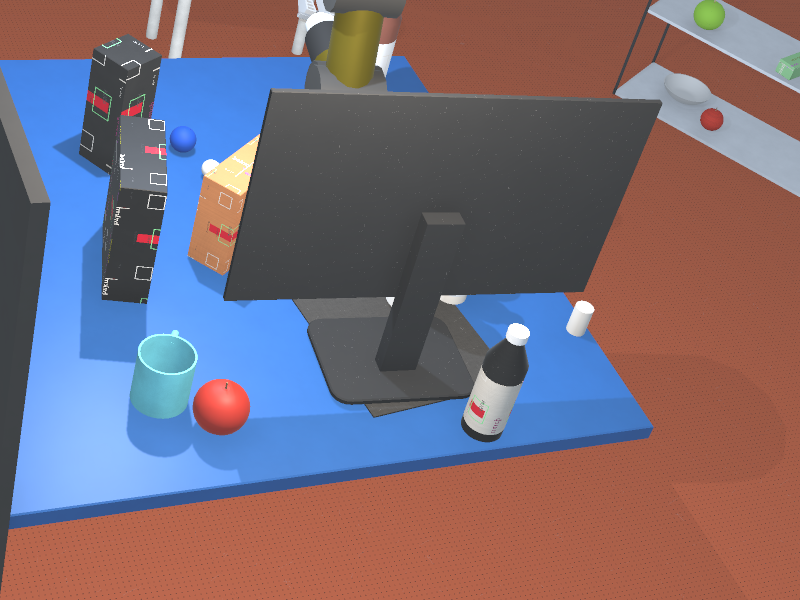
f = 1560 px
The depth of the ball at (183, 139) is 2.49 m.
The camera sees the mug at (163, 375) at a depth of 2.01 m.
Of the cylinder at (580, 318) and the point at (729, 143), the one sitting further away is the point at (729, 143).
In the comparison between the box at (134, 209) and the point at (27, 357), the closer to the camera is the point at (27, 357).
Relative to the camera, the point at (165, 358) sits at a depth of 2.09 m.
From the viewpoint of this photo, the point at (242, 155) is 2.29 m away.
